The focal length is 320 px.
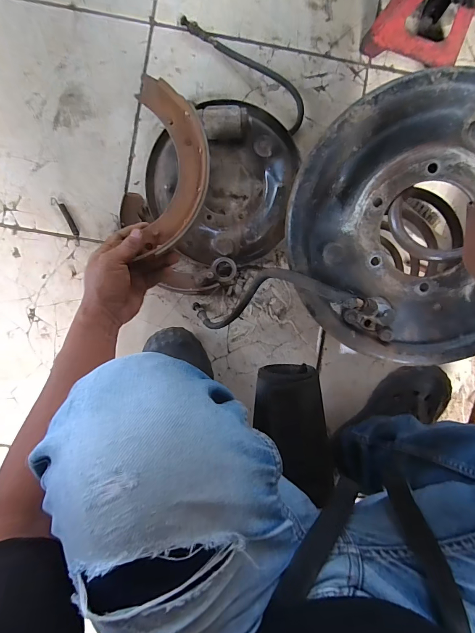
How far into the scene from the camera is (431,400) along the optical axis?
569mm

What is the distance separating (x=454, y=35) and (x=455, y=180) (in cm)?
42.0

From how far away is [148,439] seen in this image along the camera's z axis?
0.548 feet

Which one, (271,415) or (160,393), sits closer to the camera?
(160,393)

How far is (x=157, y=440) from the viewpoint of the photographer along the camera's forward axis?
16.8cm

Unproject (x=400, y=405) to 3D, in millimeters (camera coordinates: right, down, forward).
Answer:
(287, 157, 568)

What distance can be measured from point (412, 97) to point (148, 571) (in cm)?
41.6

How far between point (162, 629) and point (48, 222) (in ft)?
1.998

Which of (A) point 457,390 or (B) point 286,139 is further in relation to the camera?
(A) point 457,390

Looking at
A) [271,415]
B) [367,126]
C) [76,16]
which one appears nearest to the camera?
[367,126]

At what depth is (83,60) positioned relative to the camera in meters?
0.571

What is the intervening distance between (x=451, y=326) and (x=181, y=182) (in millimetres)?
355

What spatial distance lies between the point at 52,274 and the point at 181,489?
559 mm

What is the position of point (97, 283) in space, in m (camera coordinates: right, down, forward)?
(-0.158, -0.037, 0.365)

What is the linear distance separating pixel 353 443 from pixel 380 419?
0.200ft

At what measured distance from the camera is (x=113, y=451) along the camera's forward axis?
0.162 m

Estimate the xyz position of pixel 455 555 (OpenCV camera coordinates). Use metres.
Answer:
(0.199, 0.218, 0.295)

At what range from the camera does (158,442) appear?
168 mm

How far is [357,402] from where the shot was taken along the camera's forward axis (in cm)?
62.4

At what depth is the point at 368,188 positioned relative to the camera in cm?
31.7

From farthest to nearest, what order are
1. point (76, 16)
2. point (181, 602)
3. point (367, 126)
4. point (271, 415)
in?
point (76, 16)
point (271, 415)
point (367, 126)
point (181, 602)

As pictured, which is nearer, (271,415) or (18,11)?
(271,415)

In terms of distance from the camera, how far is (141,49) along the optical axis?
0.577 m
